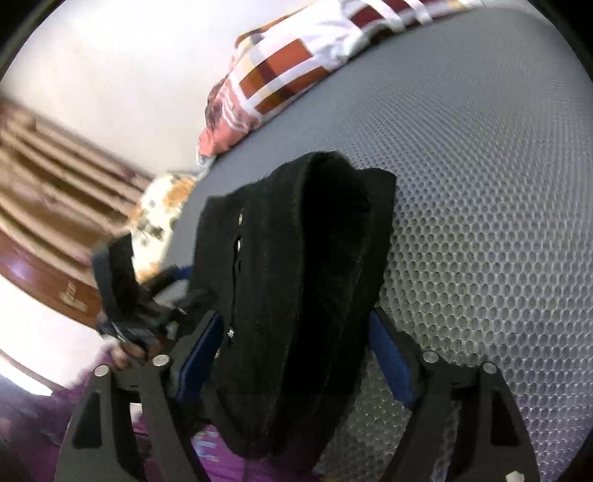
depth offset point (189, 201) relative to point (476, 283): 69.7cm.
point (404, 136) distance to camera: 15.3cm.
measured distance point (339, 425) to point (404, 136): 21.1cm.
point (274, 245) depth estimate: 10.8cm.
distance camera to point (339, 425): 10.2cm.
point (348, 184) camera range: 11.1cm.
